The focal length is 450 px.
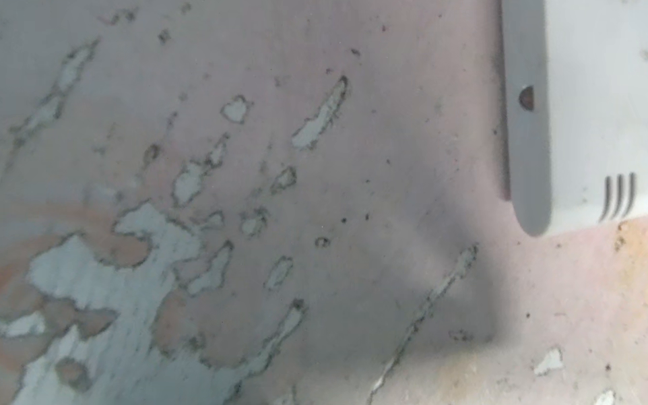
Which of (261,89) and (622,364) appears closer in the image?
(261,89)

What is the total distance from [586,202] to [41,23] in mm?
102

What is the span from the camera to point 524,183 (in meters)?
0.090

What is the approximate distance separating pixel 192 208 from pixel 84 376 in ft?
0.116

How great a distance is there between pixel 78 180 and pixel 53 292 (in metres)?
0.020

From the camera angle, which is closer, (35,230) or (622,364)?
(35,230)

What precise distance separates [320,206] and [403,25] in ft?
0.129

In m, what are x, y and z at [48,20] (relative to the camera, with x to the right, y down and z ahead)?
(-0.045, -0.029, 0.086)

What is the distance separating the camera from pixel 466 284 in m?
0.104

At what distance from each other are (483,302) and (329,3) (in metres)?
0.072

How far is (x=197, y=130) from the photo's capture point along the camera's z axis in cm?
9.2

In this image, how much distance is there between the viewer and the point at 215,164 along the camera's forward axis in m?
0.093

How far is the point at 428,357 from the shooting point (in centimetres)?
10.7

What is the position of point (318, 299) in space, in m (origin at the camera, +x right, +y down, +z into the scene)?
(0.000, 0.019, 0.101)

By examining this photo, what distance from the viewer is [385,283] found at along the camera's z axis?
10.2cm

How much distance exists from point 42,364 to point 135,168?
38mm

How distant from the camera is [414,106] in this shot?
0.310ft

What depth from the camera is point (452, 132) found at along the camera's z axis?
0.096 m

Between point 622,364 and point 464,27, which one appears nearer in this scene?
point 464,27

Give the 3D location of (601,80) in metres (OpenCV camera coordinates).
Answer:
(0.054, -0.022, 0.077)

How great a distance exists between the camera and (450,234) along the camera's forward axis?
0.101 m
